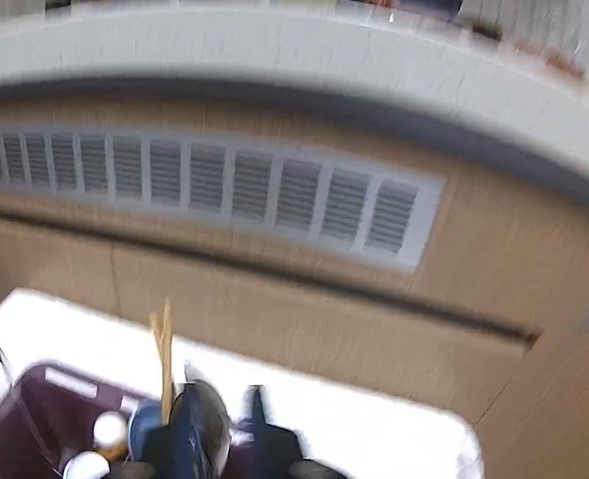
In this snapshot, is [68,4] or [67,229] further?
[68,4]

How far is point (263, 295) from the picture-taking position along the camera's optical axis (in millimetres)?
356

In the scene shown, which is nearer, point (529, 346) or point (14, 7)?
point (529, 346)

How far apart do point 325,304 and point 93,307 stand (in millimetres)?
273

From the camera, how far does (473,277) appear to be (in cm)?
30.6

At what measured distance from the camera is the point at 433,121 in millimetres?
259

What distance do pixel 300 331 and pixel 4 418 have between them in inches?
10.62

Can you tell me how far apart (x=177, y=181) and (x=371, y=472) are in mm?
306

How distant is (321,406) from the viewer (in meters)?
0.354

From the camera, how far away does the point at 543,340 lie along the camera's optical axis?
1.038 ft

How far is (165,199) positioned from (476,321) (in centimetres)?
30.5

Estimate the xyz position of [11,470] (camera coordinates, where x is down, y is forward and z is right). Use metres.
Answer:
(0.147, 0.168, -0.180)

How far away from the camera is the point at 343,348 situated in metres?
0.368

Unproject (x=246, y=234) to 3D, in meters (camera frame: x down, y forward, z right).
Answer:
(-0.004, 0.329, -0.040)

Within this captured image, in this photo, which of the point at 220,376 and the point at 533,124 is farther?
the point at 220,376

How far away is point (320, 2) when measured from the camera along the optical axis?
2.296 feet

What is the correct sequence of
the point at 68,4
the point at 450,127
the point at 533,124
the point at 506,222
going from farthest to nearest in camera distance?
the point at 68,4
the point at 506,222
the point at 450,127
the point at 533,124

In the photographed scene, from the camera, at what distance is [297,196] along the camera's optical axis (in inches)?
11.99

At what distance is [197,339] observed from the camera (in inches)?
15.73

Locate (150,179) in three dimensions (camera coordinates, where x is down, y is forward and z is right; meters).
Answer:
(-0.054, 0.319, -0.123)

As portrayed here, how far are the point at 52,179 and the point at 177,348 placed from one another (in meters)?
0.225

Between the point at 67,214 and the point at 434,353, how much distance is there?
394mm

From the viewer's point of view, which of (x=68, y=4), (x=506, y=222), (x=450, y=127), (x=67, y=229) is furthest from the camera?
(x=68, y=4)
